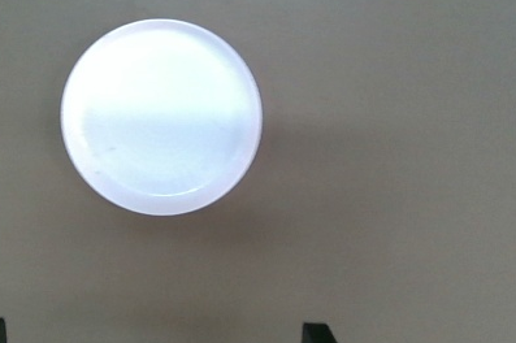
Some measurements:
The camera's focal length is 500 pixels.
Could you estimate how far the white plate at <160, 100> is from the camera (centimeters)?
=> 47.8
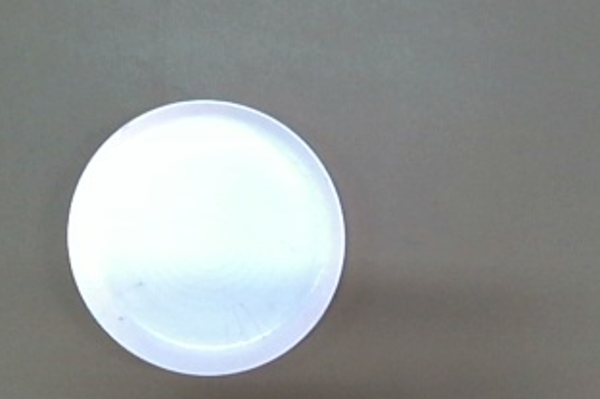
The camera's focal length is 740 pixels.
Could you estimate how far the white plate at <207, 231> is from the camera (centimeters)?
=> 50.8
